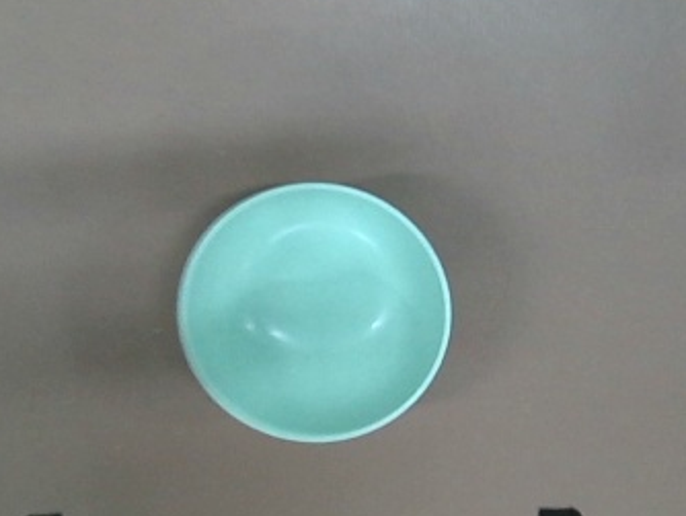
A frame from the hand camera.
Q1. Find the distance between the surface at (x=442, y=412) and the camera. Report lengths in meters.
A1. Maybe 0.459 metres.

Q2. So how far is the surface at (x=426, y=1) from the surface at (x=623, y=449)? Report lengths in meters.
A2. They're about 0.277 metres apart.

Q3. What's the spatial distance between the surface at (x=432, y=188) and the surface at (x=136, y=309)? Report lengths in meters.
A3. The distance is about 0.178 metres.

Q4. Camera-to-surface at (x=13, y=169) range? Report lengths in meters.
A4. 0.431 metres from the camera.

Q5. What's the camera's distance to the surface at (x=432, y=188)? Report lengths in meters.
A5. I'd estimate 0.429 metres.

